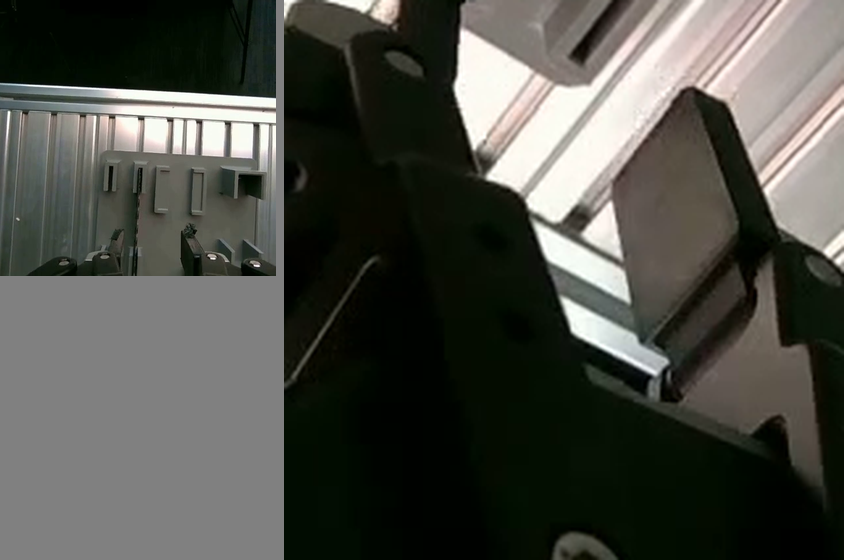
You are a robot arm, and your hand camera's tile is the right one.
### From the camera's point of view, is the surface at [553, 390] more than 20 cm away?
no

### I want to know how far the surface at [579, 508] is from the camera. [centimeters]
7.4 cm

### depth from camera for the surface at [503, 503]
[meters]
0.071 m

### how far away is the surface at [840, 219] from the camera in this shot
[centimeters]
35.9 cm

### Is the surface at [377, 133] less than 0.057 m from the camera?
no

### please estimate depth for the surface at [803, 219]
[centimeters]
35.8 cm

